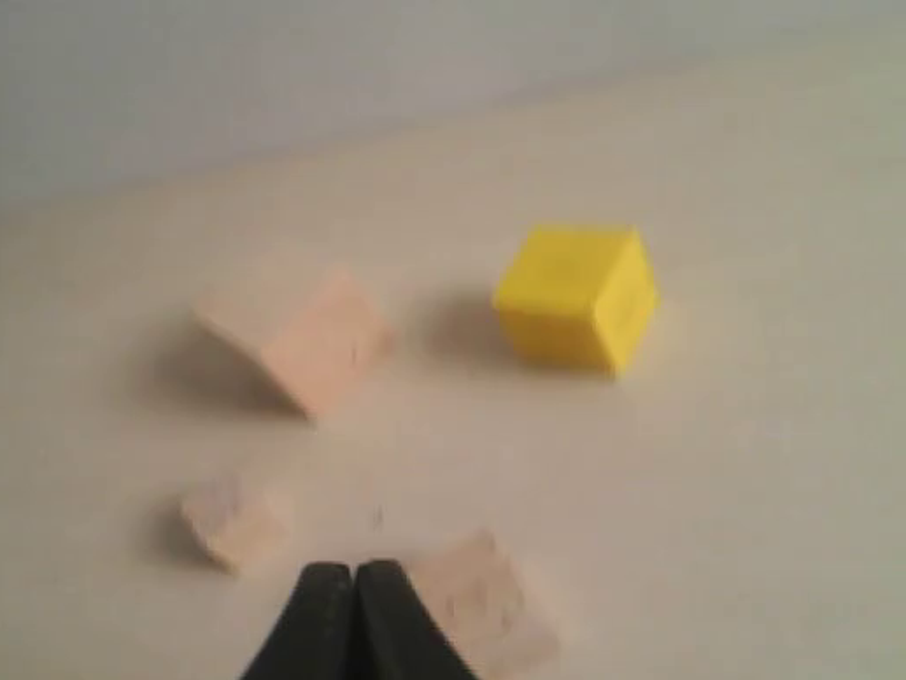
Q1. Am I, at my fingertips, closer than 20 cm to the yellow cube at pixel (577, 297)?
A1. No.

Q2. In the approach direction, what's the distance between the fingertips and the small cube at pixel (468, 586)?
A2. 23.1 cm.

Q3. In this wrist-cam shot, is the small cube at pixel (468, 586) on the left or the right side of the fingers?
A3. Right.

